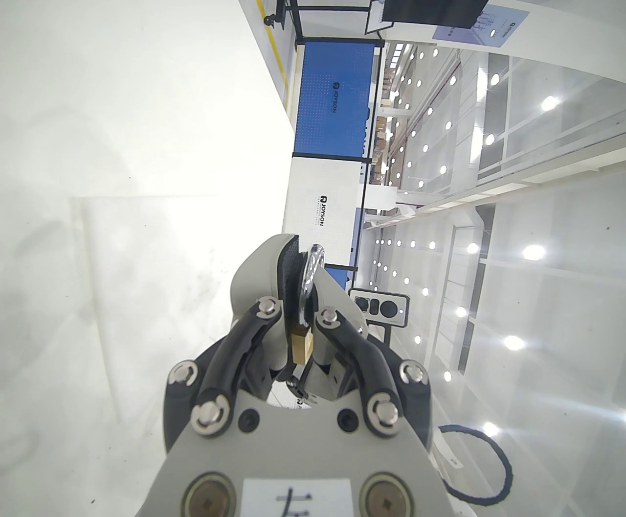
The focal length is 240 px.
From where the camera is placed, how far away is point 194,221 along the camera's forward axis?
0.851 feet

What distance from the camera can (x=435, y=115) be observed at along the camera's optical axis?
6879 mm

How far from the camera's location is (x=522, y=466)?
14.933 ft

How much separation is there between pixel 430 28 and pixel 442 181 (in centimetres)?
514.5

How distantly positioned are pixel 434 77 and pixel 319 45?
5.493m

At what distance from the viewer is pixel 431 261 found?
24.124 feet

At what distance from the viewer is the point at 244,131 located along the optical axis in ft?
1.133

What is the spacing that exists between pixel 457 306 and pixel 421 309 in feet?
3.560

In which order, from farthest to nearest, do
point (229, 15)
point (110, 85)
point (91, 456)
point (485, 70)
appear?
point (485, 70), point (229, 15), point (91, 456), point (110, 85)

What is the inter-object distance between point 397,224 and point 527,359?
5086 mm

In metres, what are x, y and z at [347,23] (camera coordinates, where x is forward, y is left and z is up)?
(2.554, -0.501, 2.733)

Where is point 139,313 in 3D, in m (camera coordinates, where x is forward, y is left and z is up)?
(0.199, 0.144, -0.048)

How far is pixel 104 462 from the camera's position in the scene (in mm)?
180

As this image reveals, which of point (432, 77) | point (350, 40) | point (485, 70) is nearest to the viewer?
point (350, 40)

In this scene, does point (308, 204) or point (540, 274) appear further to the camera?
point (540, 274)

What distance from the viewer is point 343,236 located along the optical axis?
10.466ft

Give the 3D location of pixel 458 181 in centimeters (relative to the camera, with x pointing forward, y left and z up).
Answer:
(626.8, -423.1, 211.2)

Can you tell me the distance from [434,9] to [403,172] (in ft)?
22.227

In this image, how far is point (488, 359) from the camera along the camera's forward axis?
5.720m

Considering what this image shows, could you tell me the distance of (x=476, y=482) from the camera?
16.044 ft

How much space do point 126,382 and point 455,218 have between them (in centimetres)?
825.8

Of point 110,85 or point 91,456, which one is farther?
point 91,456

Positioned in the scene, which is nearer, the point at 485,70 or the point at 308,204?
the point at 308,204
